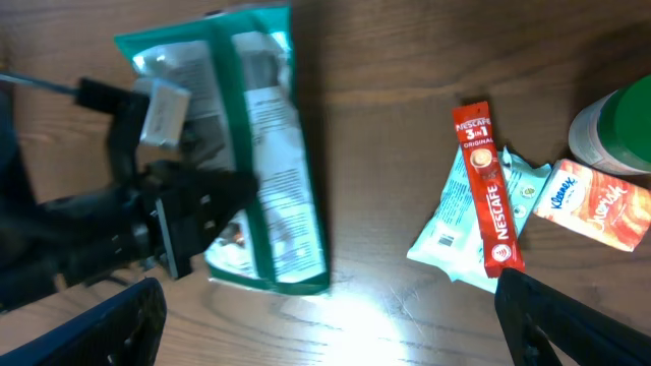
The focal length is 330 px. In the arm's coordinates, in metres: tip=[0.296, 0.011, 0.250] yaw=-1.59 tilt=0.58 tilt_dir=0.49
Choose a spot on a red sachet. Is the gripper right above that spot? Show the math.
Red sachet: pixel (502, 257)
Where the gripper would land: (401, 232)
Offset right in the image ≈ 0.088 m
Offset up in the image ≈ -0.016 m
Image right, in the arm's axes = (cos(yaw), sin(yaw)) = (cos(-1.59), sin(-1.59)) = (-0.019, -1.000)
Image up, in the arm's axes = (-sin(yaw), cos(yaw)) = (1.000, -0.019)
Move = offset right × image right + offset up × image up = 0.088 × (-0.019, -1.000) + (-0.016) × (1.000, -0.019) = (-0.018, -0.088) m
Target = tip + move = (0.296, 0.011) + (-0.018, -0.088) = (0.278, -0.077) m
Length of the move = √((-0.018)² + (-0.088)²) = 0.090 m
Lined up (within 0.02 m)? 0.090 ≥ 0.02, so no
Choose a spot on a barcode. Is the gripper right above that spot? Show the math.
Barcode: pixel (446, 239)
Where the gripper would land: (401, 232)
Offset right in the image ≈ 0.043 m
Offset up in the image ≈ -0.003 m
Image right, in the arm's axes = (cos(yaw), sin(yaw)) = (cos(-1.59), sin(-1.59)) = (-0.019, -1.000)
Image up, in the arm's axes = (-sin(yaw), cos(yaw)) = (1.000, -0.019)
Move = offset right × image right + offset up × image up = 0.043 × (-0.019, -1.000) + (-0.003) × (1.000, -0.019) = (-0.004, -0.043) m
Target = tip + move = (0.296, 0.011) + (-0.004, -0.043) = (0.292, -0.032) m
Length of the move = √((-0.004)² + (-0.043)²) = 0.043 m
Lined up (within 0.02 m)? 0.043 ≥ 0.02, so no
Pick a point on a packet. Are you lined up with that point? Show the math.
Packet: pixel (222, 55)
Where the gripper would land: (401, 232)
Offset right in the image ≈ -0.139 m
Offset up in the image ≈ 0.158 m
Image right, in the arm's axes = (cos(yaw), sin(yaw)) = (cos(-1.59), sin(-1.59)) = (-0.019, -1.000)
Image up, in the arm's axes = (-sin(yaw), cos(yaw)) = (1.000, -0.019)
Move = offset right × image right + offset up × image up = -0.139 × (-0.019, -1.000) + 0.158 × (1.000, -0.019) = (0.161, 0.136) m
Target = tip + move = (0.296, 0.011) + (0.161, 0.136) = (0.457, 0.147) m
Length of the move = √(0.161² + 0.136²) = 0.211 m
Lined up (within 0.02 m)? 0.211 ≥ 0.02, so no
